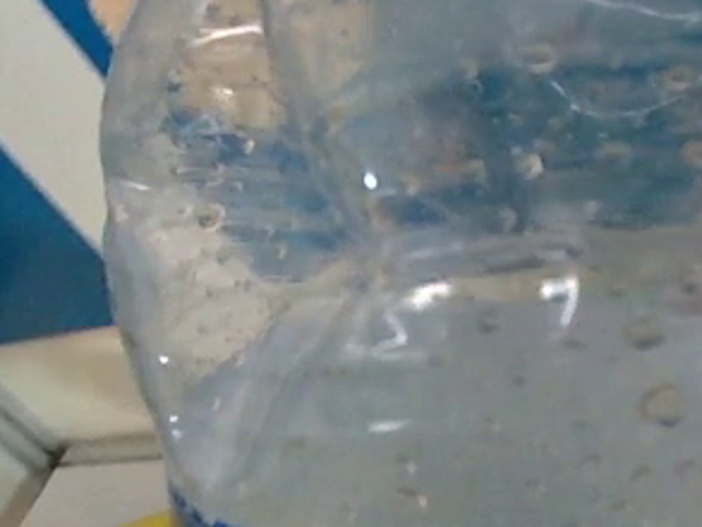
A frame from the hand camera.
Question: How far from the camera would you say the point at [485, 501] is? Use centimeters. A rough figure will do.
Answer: About 5 cm

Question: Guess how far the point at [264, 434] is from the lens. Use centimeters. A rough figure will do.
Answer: About 5 cm

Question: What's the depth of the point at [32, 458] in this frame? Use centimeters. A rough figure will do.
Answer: About 100 cm

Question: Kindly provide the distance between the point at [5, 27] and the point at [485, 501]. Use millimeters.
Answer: About 628 mm

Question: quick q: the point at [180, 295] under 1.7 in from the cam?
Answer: Nope

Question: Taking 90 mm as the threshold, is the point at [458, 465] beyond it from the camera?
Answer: Nope

